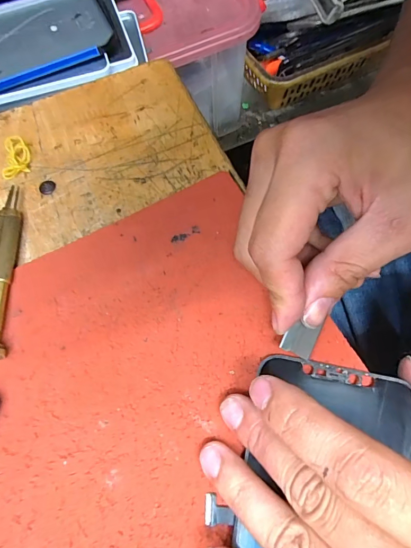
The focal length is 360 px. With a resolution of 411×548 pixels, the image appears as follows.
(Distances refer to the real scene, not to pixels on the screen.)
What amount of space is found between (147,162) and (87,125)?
0.06 m

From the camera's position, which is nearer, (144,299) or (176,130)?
(144,299)

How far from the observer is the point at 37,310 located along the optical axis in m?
0.20

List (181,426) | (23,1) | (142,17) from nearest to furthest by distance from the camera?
(181,426) → (23,1) → (142,17)

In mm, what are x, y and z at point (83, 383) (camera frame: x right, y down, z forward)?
(-62, 55, 181)

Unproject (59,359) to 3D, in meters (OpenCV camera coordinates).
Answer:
(-0.076, 0.044, 0.186)

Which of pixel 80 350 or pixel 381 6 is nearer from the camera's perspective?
pixel 80 350

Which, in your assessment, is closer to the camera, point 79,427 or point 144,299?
point 79,427

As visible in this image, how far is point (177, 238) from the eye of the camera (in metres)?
0.21

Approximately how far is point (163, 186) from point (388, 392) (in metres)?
0.17

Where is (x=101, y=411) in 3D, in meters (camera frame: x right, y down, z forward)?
(-0.051, 0.067, 0.176)

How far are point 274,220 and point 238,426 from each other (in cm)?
9.1

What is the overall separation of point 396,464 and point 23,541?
0.15 metres

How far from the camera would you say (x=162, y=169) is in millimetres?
235

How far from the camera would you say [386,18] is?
16.53 inches

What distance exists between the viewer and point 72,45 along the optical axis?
29.3cm

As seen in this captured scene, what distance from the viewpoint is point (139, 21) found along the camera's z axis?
0.33 m

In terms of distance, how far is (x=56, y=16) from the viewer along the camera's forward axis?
30.1 cm

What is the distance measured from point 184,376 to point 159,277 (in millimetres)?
55

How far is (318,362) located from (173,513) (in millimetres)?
94

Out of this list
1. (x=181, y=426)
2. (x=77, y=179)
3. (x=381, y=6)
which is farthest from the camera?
(x=381, y=6)

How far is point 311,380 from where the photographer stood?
17.5 cm

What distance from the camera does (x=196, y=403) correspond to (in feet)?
0.58
